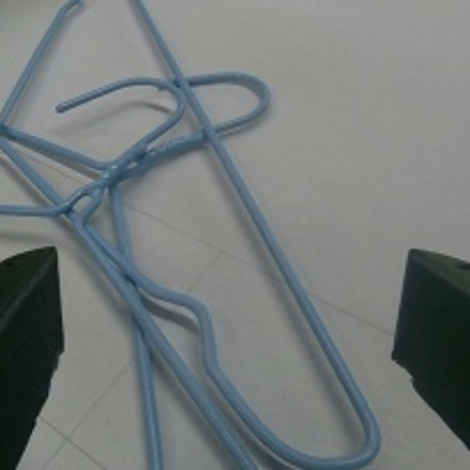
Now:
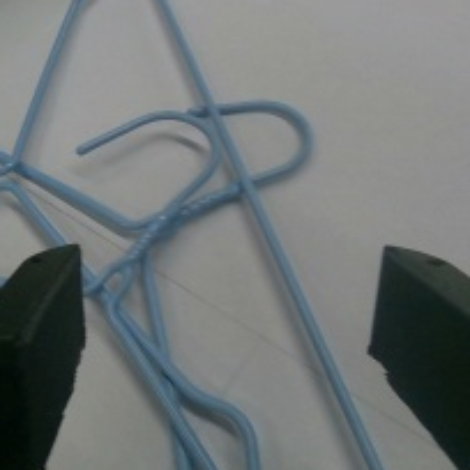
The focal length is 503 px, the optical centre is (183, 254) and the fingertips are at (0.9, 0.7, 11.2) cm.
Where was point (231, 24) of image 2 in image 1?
[200, 20]
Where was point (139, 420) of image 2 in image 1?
[103, 320]
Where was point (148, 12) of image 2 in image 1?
[127, 16]
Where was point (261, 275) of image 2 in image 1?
[222, 202]
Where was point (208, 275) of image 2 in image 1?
[173, 204]
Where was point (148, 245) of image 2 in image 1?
[116, 177]
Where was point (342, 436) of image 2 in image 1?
[299, 329]
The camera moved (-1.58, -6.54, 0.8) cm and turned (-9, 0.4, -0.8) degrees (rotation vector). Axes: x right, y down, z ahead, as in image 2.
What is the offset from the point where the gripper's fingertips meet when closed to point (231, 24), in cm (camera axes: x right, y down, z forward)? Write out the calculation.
Match in image 1: (200, 20)
Lens distortion: small
Without the rotation = (200, 20) rotated by (9, -0.4, 0.8) degrees = (202, -84)
Shift in y = -84 − 24 = -108 px
Pixels from centre = -84 − 254 = -338 px
Depth = (focal length × move down − pixels from centre × move ahead) ÷ shift = (503 × (-6.54) − (-338) × 0.8) ÷ (-108) = (-3289.62 − (-270.4)) ÷ (-108) = -3019.22 ÷ (-108) = 28.0 cm
Right of the camera = (x − centre x) × depth ÷ focal length = (231 − 183) × 28.0 ÷ 503 = 2.7 cm
Down from the camera = (y − centre y) × depth ÷ focal length = (24 − 254) × 28.0 ÷ 503 = -12.8 cm
Offset = (right, down, depth) − fingertips = (2.7, -12.8, 28.0) − (0.9, 0.7, 11.2) = (1.8, -13.5, 16.8) cm
Would closing now pinch that exact spot? no
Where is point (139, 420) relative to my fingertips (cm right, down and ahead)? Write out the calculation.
Match in image 1: (103, 320)
Lens distortion: small
Without the rotation = (103, 320) rotated by (9, -0.4, 0.8) degrees = (100, 240)
Shift in y = 240 − 420 = -180 px
Pixels from centre = 240 − 254 = -14 px
Depth = (focal length × move down − pixels from centre × move ahead) ÷ shift = (503 × (-6.54) − (-14) × 0.8) ÷ (-180) = (-3289.62 − (-11.2)) ÷ (-180) = -3278.42 ÷ (-180) = 18.2 cm
Right of the camera = (x − centre x) × depth ÷ focal length = (139 − 183) × 18.2 ÷ 503 = -1.6 cm
Down from the camera = (y − centre y) × depth ÷ focal length = (420 − 254) × 18.2 ÷ 503 = 6.0 cm
Offset = (right, down, depth) − fingertips = (-1.6, 6.0, 18.2) − (0.9, 0.7, 11.2) = (-2.5, 5.3, 7.0) cm
Would closing now pinch that exact spot? no
